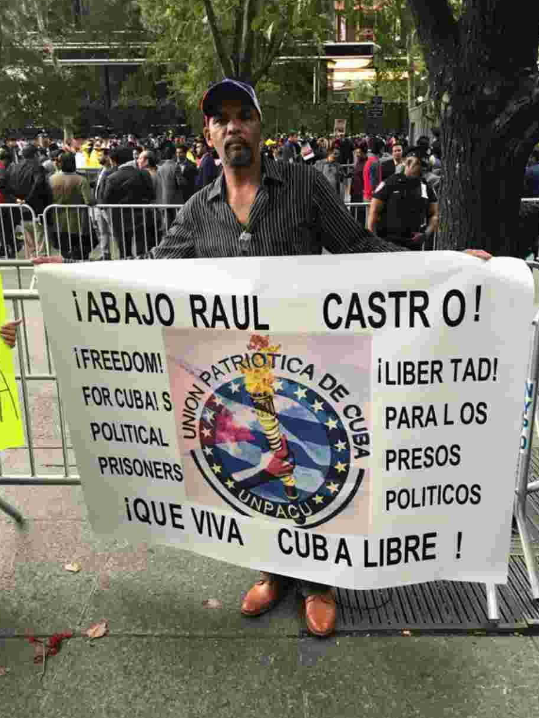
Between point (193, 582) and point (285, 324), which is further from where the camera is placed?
point (193, 582)

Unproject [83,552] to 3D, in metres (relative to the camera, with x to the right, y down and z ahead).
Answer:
(-0.97, 1.02, 3.80)

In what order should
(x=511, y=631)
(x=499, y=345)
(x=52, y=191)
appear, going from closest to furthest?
(x=499, y=345)
(x=511, y=631)
(x=52, y=191)

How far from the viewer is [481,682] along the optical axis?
2851mm

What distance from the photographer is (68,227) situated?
9649 millimetres

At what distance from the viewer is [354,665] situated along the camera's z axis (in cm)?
295

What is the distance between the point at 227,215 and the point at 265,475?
1.09m

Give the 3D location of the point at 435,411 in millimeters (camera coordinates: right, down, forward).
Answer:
(624, 198, 2741)

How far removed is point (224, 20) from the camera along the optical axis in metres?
16.1

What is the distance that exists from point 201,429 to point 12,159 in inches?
704

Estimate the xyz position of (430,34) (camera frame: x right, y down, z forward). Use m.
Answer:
(0.86, -1.74, 3.87)

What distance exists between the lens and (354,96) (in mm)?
44032

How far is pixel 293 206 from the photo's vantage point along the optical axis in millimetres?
2983

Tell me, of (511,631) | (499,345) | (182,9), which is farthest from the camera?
(182,9)

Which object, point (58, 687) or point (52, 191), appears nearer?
point (58, 687)

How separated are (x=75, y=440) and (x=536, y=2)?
3.06 metres

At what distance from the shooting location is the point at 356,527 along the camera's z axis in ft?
9.48

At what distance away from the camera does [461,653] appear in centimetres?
301

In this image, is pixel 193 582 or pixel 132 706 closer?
pixel 132 706

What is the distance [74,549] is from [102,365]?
1310 mm

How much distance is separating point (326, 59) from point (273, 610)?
42437 mm

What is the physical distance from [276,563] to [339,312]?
1.13 metres

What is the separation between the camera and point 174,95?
132 feet
